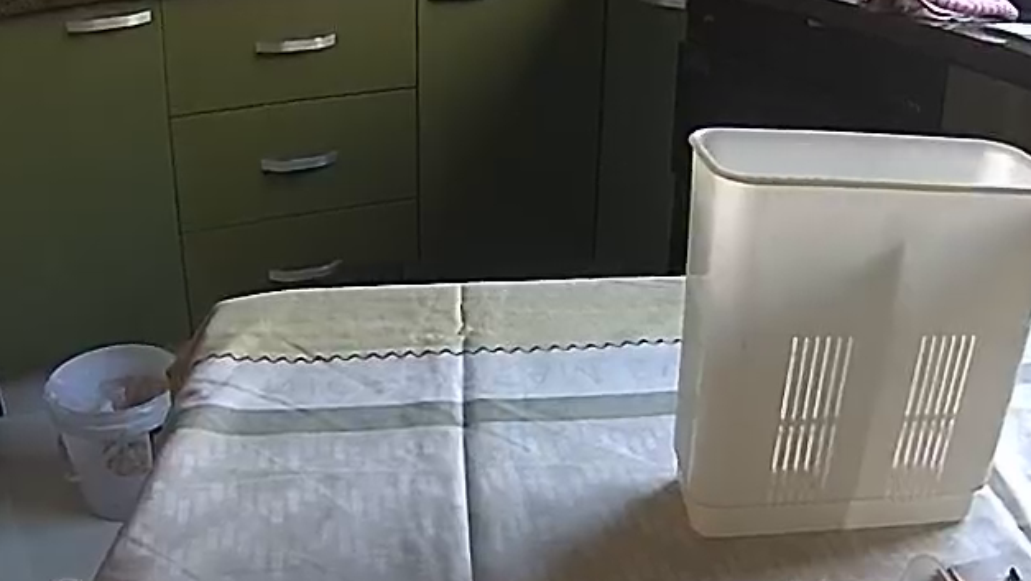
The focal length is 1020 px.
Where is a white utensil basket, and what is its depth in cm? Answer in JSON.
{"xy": [864, 280], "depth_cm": 35.7}
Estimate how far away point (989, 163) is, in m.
0.396
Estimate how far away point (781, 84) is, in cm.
153.6
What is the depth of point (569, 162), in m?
2.085
